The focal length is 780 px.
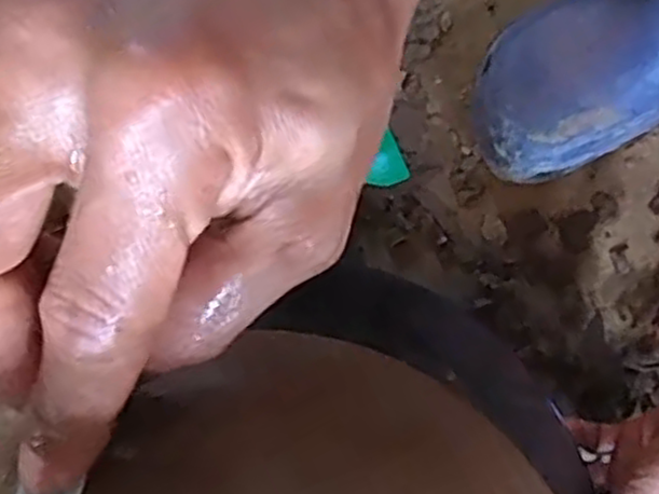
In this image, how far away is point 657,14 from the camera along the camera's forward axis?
467 millimetres

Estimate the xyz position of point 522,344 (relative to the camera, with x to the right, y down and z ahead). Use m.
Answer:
(0.129, 0.064, 0.516)

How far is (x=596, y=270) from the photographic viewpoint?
1.733 feet

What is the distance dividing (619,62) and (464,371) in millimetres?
217

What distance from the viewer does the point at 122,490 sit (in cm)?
18.7

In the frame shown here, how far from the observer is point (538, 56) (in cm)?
49.9

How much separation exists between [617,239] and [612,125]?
0.281 feet

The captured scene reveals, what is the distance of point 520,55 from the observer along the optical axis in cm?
50.6

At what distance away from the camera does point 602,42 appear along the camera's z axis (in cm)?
48.3

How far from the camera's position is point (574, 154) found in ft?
1.641

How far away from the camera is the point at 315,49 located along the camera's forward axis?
0.163m

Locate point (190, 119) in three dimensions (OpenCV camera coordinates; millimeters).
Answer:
(-24, -23, 140)

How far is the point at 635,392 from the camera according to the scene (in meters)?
0.508

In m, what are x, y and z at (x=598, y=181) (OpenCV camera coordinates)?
(0.189, -0.046, 0.537)
